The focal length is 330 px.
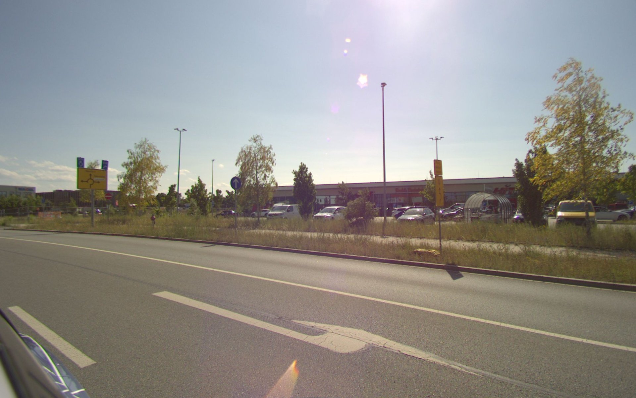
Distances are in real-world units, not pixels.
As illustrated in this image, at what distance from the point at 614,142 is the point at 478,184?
52366 millimetres

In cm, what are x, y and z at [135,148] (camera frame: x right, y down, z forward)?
(-1719, -469, 3196)

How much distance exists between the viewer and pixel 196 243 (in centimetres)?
1409

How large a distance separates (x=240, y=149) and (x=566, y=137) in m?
18.2

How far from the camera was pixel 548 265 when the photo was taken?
291 inches

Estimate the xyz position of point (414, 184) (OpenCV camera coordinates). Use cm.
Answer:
(1876, -237, 6113)

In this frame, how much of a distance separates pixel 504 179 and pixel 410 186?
620 inches

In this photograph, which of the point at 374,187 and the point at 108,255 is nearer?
the point at 108,255

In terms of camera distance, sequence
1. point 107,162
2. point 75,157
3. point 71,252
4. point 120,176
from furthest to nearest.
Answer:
1. point 120,176
2. point 107,162
3. point 75,157
4. point 71,252

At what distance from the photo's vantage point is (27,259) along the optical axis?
30.3 ft

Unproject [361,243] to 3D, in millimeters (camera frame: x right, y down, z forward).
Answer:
(1768, 1639, 12150)

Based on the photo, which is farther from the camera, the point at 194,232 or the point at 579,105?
the point at 194,232

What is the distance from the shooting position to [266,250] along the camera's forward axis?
38.4 ft

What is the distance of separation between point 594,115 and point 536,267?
27.0 feet

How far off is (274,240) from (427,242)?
5917mm

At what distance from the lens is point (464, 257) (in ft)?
28.1

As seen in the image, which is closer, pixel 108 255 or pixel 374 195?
pixel 108 255

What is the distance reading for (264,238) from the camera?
14.1 metres

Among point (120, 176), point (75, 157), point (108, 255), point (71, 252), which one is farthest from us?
point (120, 176)

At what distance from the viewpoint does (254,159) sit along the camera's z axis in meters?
23.4

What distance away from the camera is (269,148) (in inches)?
967

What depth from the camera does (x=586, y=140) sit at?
39.2ft

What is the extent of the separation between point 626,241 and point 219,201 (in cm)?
6457
